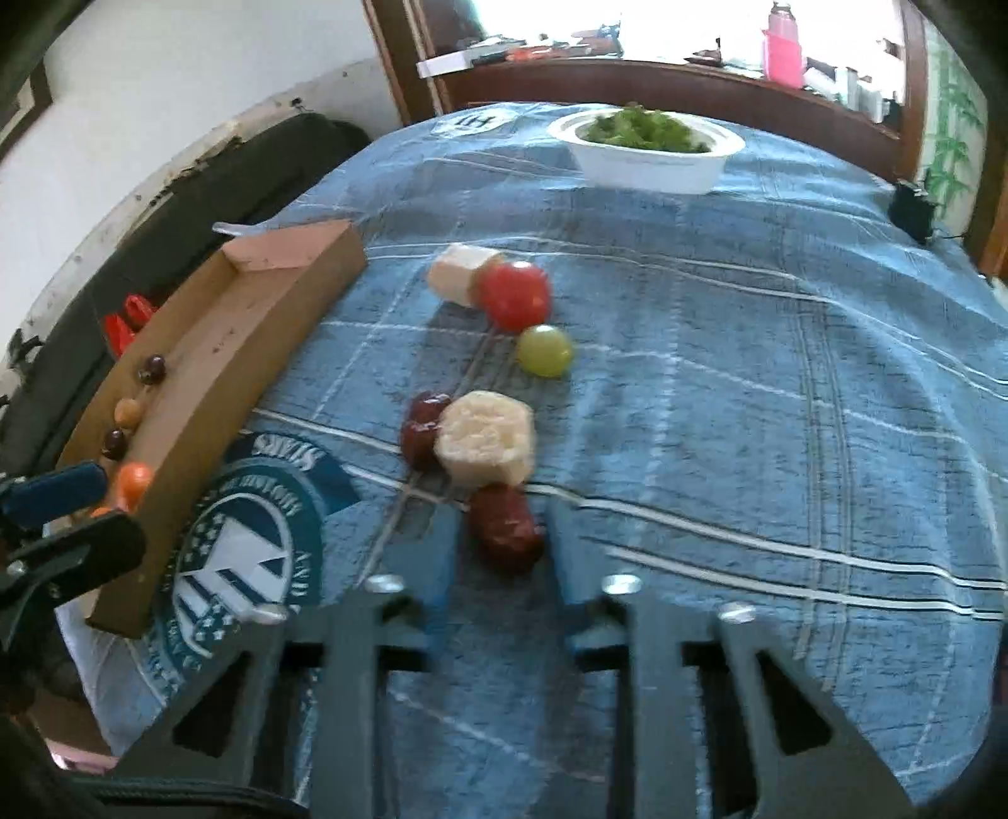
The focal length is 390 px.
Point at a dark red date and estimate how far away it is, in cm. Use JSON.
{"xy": [506, 528], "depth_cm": 11.0}
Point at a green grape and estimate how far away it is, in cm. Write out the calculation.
Location: (545, 350)
Endpoints: (515, 352), (573, 352)
Span in pixels = 573 - 515 = 58 px
Real span: about 2.3 cm
Distance from the camera = focal length * real span / span in pixels = 390 * 2.3 / 58 = 15.5 cm
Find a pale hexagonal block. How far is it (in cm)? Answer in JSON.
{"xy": [486, 440], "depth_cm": 11.9}
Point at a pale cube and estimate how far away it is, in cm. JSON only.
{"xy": [460, 274], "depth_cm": 17.7}
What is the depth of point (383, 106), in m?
1.07
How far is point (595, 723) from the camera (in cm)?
8.2
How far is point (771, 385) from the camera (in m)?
0.13
